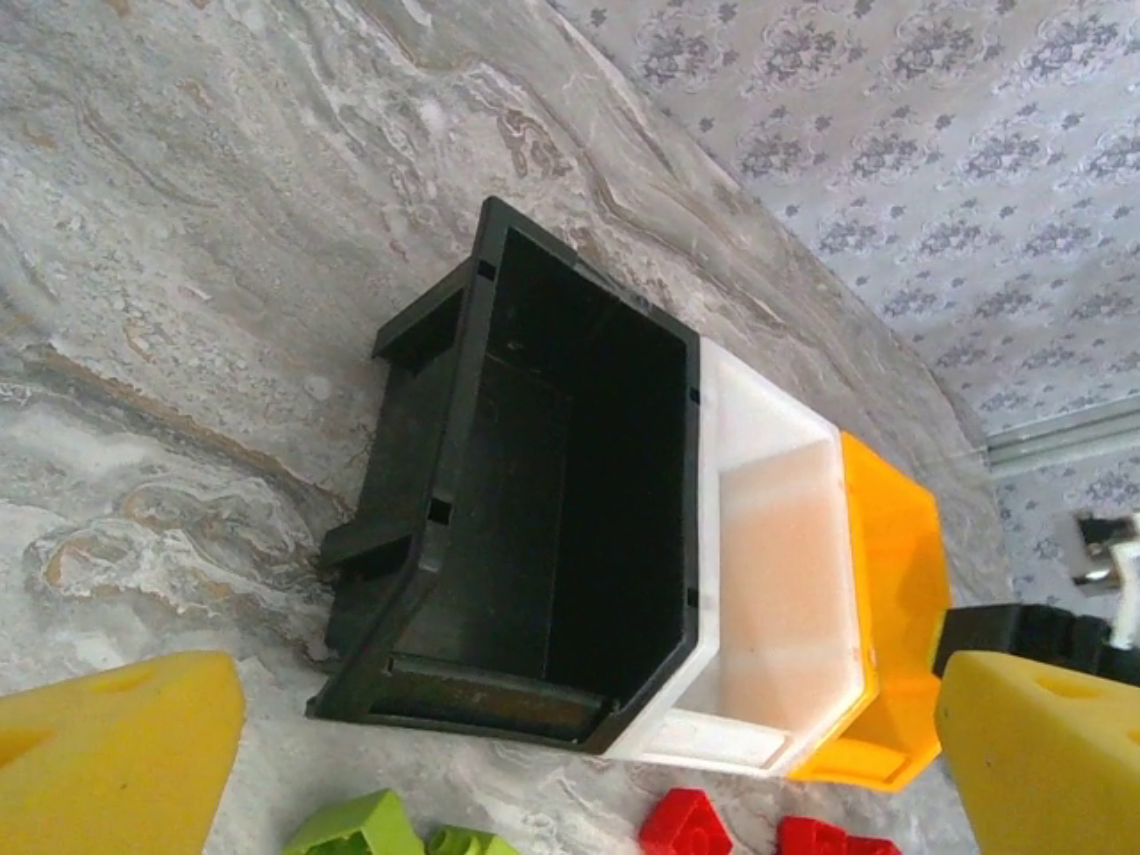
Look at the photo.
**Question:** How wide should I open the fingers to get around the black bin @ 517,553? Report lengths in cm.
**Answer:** 12.9 cm.

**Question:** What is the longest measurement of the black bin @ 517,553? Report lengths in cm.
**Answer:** 18.3 cm.

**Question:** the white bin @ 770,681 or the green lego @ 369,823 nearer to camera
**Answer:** The green lego.

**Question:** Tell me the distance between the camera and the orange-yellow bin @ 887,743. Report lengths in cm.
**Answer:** 40.4 cm.

